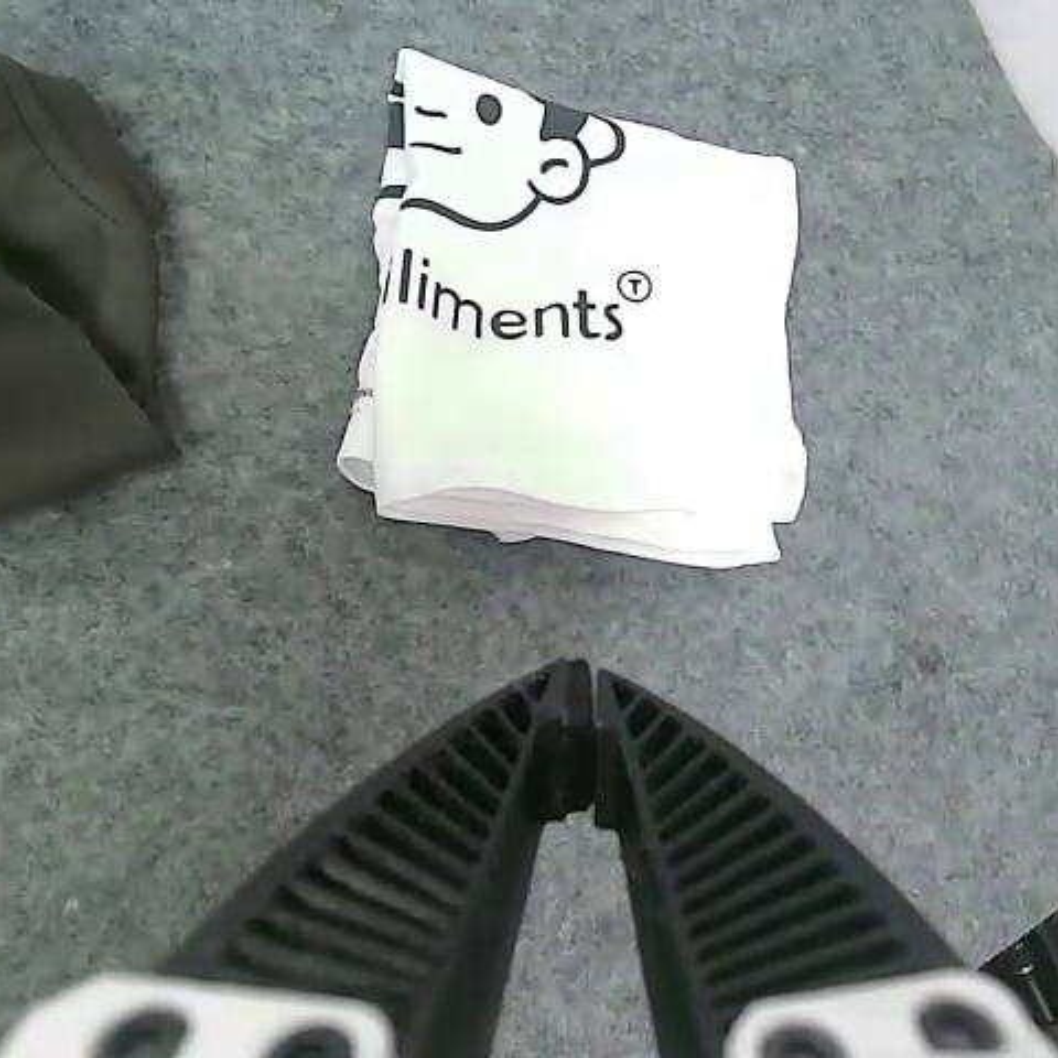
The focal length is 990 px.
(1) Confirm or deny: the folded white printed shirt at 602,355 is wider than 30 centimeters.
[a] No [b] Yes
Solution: [a]
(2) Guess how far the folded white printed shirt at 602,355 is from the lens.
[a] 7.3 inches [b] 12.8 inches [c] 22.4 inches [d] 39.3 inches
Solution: [b]
